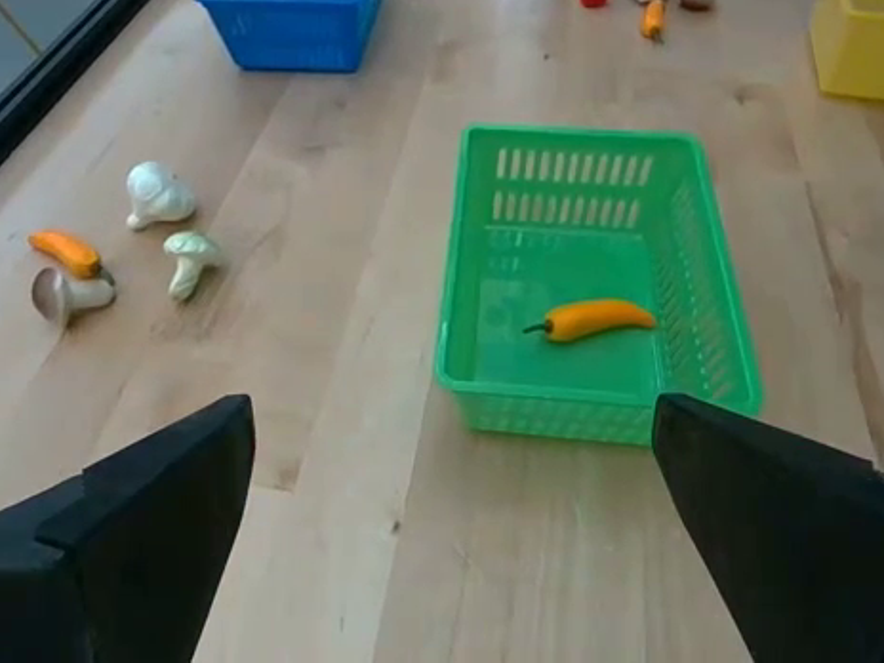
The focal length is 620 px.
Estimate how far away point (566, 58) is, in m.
0.436
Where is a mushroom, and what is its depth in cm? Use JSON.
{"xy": [63, 294], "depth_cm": 30.5}
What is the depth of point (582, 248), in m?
0.326
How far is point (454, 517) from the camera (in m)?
0.246
